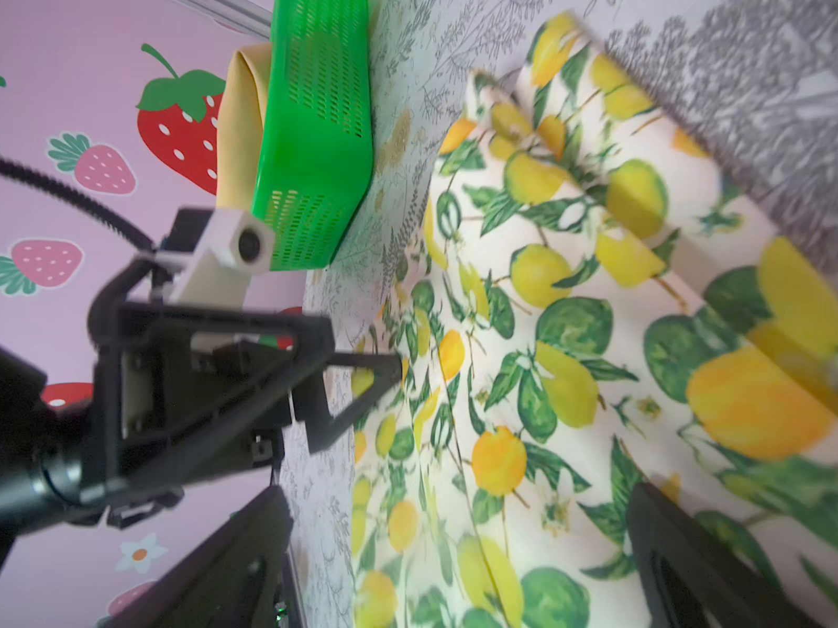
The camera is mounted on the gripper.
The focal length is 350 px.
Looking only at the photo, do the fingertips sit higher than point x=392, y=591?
Yes.

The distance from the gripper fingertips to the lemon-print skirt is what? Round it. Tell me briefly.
About 6 centimetres.

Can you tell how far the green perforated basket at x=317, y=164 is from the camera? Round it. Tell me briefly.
Somewhere near 31 centimetres.

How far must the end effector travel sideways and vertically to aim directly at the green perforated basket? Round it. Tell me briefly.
The offset is 12 centimetres left and 5 centimetres up.

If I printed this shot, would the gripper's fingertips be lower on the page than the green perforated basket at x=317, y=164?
Yes.

